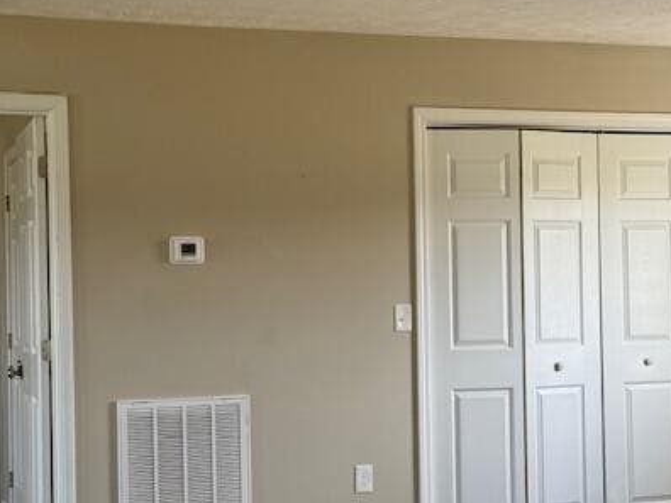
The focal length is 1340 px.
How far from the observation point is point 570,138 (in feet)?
20.4

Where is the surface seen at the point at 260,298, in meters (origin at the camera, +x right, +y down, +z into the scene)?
(-0.32, 0.20, 5.75)

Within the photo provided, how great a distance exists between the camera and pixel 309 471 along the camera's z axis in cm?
580

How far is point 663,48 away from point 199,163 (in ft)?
7.62

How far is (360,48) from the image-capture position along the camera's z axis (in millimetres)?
5952

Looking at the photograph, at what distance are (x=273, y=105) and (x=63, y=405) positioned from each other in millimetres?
1541

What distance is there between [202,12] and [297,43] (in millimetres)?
543

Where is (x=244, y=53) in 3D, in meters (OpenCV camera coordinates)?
(-0.39, -0.85, 5.79)

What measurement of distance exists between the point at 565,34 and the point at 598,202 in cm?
80

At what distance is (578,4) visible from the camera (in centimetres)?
538

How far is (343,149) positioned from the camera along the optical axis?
5.90 m

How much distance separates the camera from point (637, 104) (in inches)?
249

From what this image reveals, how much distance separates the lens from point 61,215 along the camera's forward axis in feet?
18.0

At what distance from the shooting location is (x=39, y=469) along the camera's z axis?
5.56 meters

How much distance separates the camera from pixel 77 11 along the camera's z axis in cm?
542

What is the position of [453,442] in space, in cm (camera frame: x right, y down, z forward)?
(53, 87, 602)

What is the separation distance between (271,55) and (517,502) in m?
2.29

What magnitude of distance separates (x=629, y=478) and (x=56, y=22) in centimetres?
330
